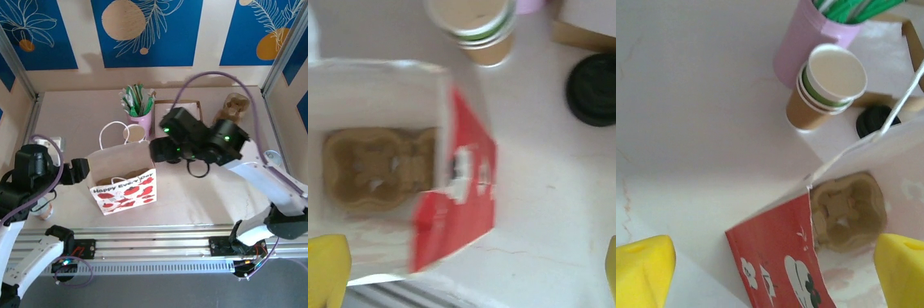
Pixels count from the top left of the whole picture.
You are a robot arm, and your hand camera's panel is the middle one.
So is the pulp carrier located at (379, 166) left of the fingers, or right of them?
Should be left.
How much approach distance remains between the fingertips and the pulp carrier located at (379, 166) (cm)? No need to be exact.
Looks like 28cm.
